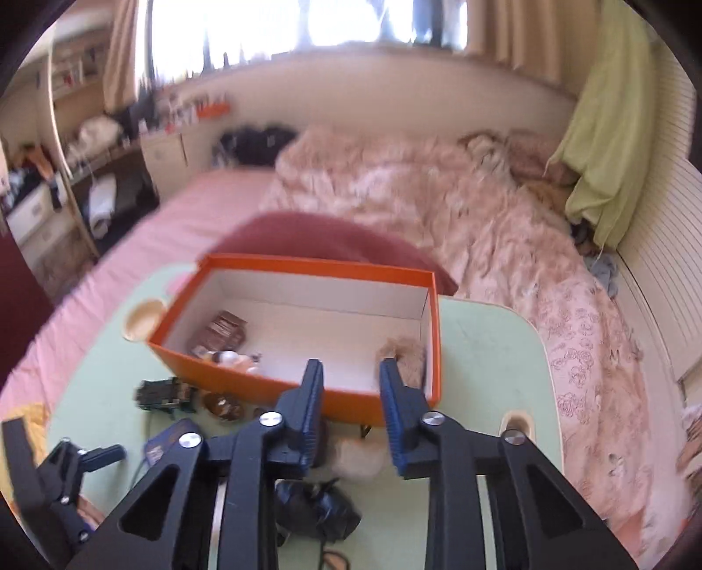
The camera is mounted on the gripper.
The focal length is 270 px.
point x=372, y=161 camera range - 0.92 m
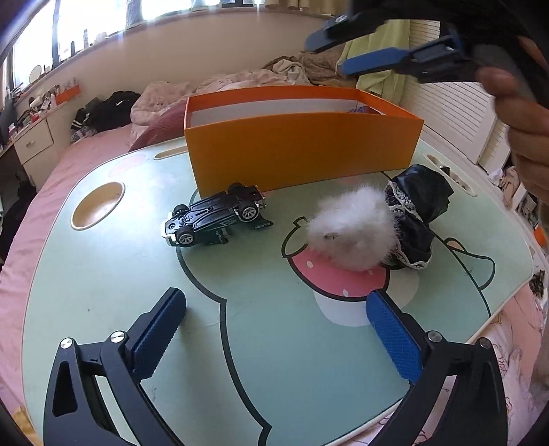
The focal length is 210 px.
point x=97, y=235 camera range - 0.14 m
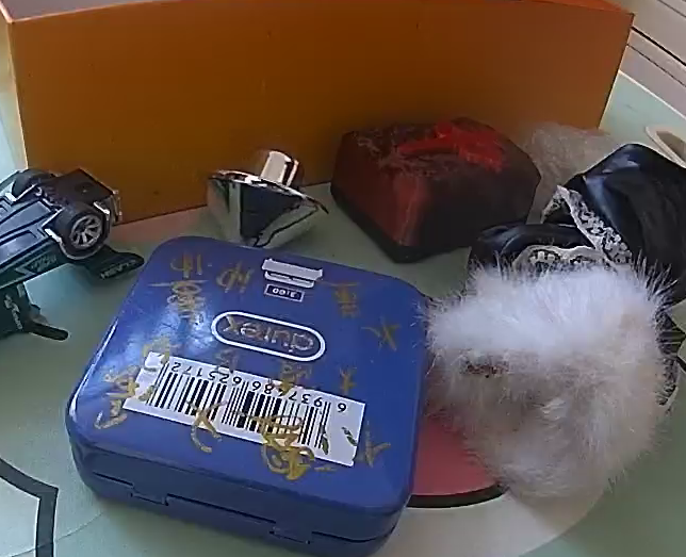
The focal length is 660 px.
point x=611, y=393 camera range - 0.11 m
